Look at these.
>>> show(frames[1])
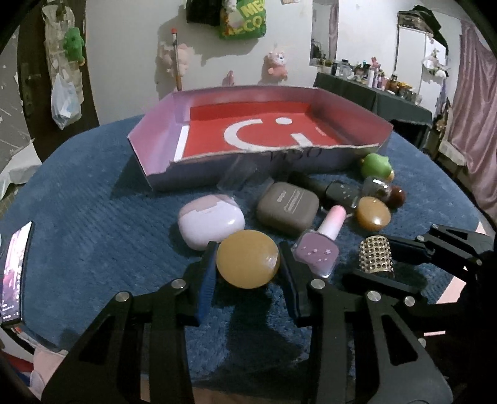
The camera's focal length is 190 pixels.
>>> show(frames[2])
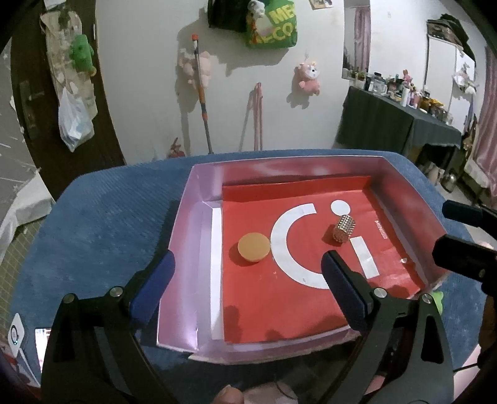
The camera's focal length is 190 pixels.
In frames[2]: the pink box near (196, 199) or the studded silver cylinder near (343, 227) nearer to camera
The studded silver cylinder
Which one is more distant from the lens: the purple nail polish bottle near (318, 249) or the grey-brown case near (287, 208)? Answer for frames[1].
The grey-brown case
